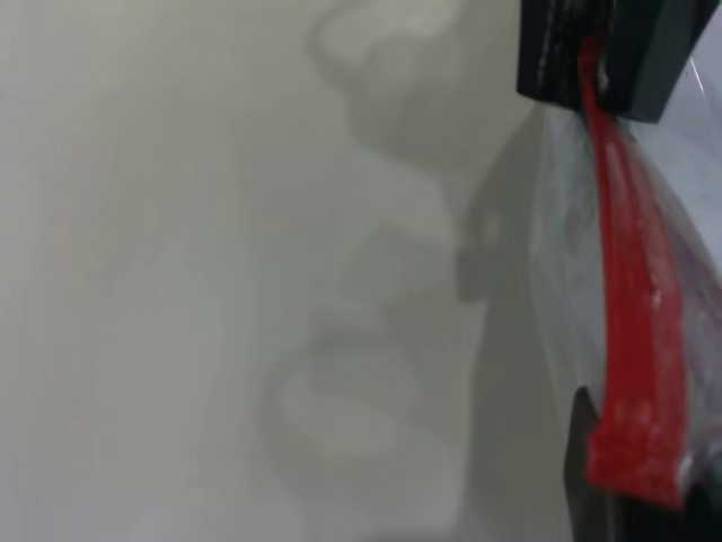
So how far away from us is the point at (410, 376) in this picture?
It's roughly 24.0 centimetres from the lens.
please estimate depth for the point at (168, 326)
It's roughly 25.8 centimetres from the lens.
Tell me how far into the scene the point at (19, 146) sits, measured from the camera.
The point at (19, 146) sits about 29.6 centimetres away.
Find out if the point at (9, 232) is farther than 16 centimetres from the camera
yes
I want the one farther from the camera, the point at (290, 27) or the point at (328, 421).
It's the point at (290, 27).
From this vantage point, how far off is the point at (80, 87)?
Close to 30.3 centimetres.
